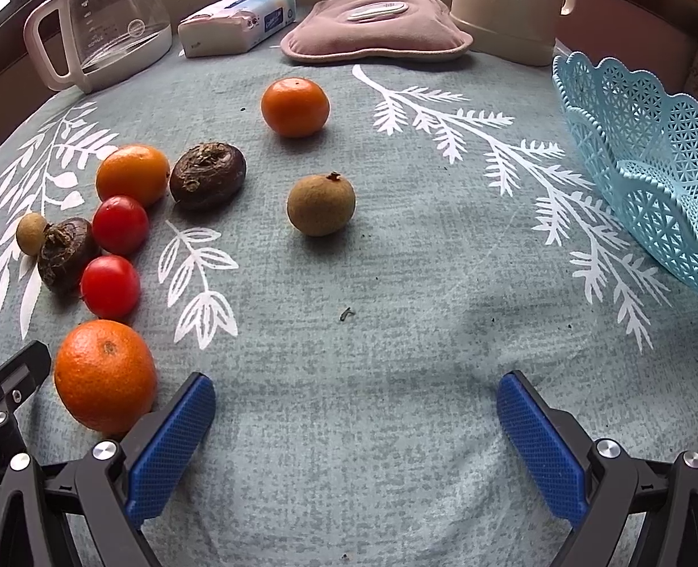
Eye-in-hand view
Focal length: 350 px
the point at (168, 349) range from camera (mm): 122
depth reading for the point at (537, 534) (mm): 75
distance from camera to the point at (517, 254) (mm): 138
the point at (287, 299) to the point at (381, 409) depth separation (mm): 25
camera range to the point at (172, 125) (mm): 217
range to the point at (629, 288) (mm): 124
